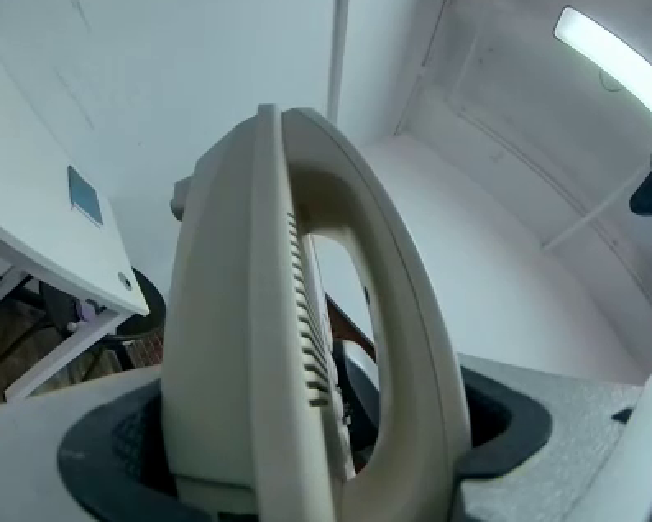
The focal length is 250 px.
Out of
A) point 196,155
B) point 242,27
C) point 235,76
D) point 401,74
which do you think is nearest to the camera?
point 242,27

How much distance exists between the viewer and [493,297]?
5.564 ft

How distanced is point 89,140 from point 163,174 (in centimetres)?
38.6

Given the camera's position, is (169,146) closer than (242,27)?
No

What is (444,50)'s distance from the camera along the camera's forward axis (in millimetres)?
1565

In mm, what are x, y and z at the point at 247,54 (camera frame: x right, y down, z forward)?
(-341, -909, 850)

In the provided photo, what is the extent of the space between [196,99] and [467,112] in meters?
2.148

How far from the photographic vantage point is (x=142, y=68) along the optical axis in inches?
23.87

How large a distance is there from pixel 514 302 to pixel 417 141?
5.589 feet

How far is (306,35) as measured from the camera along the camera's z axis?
94.8cm

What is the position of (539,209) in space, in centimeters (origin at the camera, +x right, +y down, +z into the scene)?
(185.2, -40.6, 175.9)

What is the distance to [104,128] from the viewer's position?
0.660 metres

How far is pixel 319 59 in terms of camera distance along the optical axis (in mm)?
1121

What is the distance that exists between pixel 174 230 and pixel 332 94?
1.306 m

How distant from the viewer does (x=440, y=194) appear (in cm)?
200.3

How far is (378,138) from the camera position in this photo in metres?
2.123

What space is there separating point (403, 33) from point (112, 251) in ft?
6.783

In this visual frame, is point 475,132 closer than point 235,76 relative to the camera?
No

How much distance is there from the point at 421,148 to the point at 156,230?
2329 mm

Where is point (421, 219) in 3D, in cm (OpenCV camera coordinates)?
(75.6, -32.3, 188.4)

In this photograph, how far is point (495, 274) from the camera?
1.767m

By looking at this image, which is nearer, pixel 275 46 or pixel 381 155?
pixel 275 46

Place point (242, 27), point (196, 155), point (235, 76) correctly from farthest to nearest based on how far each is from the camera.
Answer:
point (196, 155)
point (235, 76)
point (242, 27)
